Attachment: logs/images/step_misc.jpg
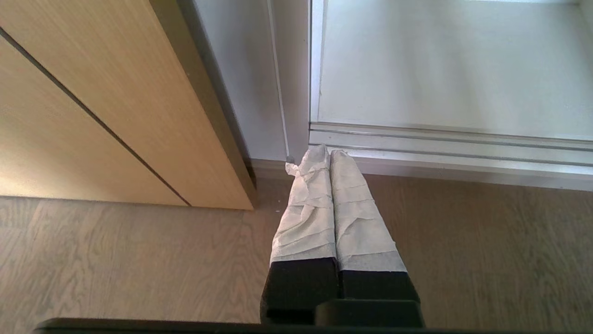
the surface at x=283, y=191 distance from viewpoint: 732 mm
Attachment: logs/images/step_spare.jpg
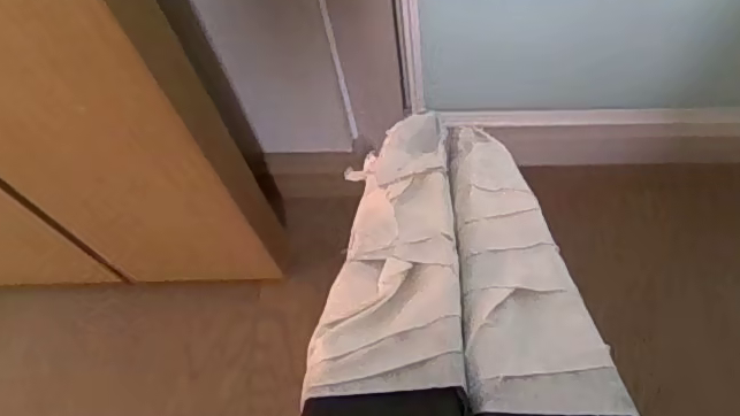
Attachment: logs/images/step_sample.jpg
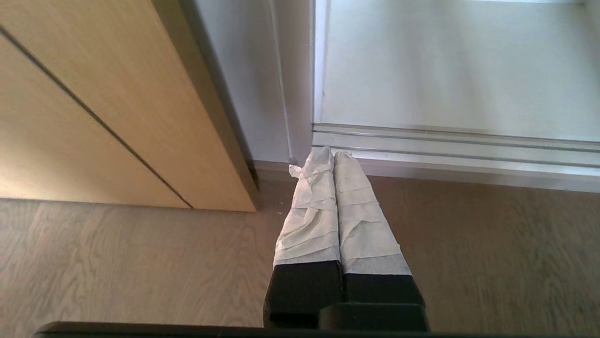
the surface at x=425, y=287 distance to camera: 649 mm
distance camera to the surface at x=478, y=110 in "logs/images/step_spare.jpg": 697 mm
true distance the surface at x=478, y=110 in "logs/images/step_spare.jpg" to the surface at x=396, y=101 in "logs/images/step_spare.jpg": 92 mm
